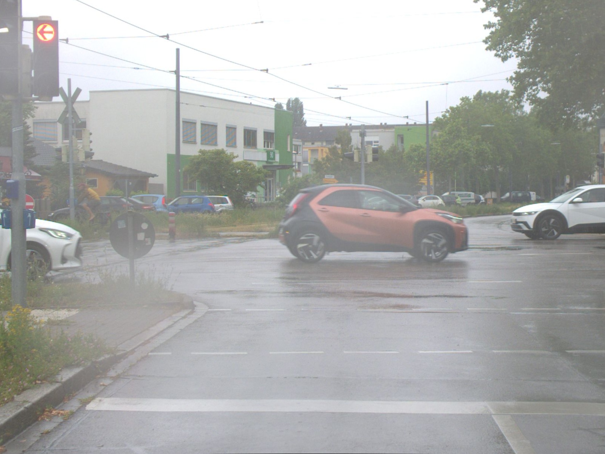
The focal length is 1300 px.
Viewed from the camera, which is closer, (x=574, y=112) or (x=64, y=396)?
(x=64, y=396)

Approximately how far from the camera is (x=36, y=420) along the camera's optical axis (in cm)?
872

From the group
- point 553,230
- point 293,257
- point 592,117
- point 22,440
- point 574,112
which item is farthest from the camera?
point 592,117

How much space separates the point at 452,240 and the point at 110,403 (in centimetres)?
1701

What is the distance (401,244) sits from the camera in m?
25.5

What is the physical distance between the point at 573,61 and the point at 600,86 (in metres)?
1.53

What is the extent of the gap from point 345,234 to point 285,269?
6.67 feet

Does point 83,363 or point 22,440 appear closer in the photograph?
point 22,440

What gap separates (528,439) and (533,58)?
160 ft

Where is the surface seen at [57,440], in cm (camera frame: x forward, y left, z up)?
(867, 163, -141)

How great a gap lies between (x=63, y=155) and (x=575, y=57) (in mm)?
47134

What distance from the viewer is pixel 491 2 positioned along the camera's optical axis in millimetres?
60128

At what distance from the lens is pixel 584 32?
53.8 meters

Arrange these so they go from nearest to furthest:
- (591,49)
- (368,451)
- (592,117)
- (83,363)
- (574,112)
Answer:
(368,451) < (83,363) < (591,49) < (574,112) < (592,117)

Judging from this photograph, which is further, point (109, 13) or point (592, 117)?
point (592, 117)

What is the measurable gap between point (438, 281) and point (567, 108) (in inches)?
1745

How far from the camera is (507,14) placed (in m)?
59.7

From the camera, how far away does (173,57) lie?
9.00 metres

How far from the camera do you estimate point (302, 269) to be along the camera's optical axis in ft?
77.5

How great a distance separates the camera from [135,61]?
9012mm

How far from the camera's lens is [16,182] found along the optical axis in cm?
896

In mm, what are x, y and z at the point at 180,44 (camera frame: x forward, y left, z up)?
(9000, 845, 1261)

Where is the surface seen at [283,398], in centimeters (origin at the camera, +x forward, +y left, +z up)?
(946, 14, -124)
